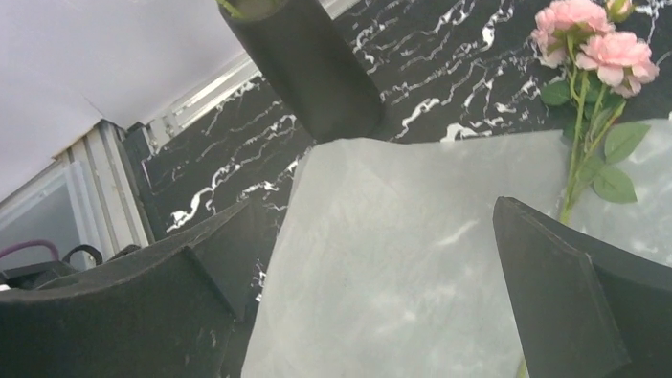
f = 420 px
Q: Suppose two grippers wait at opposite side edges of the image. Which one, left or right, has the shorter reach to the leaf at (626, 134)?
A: Right
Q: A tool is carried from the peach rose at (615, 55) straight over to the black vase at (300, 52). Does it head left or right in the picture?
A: Left
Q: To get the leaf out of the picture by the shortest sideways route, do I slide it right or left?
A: Right
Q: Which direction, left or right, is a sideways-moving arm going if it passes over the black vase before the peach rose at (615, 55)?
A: Right
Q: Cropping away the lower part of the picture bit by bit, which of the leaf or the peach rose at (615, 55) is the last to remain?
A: The peach rose
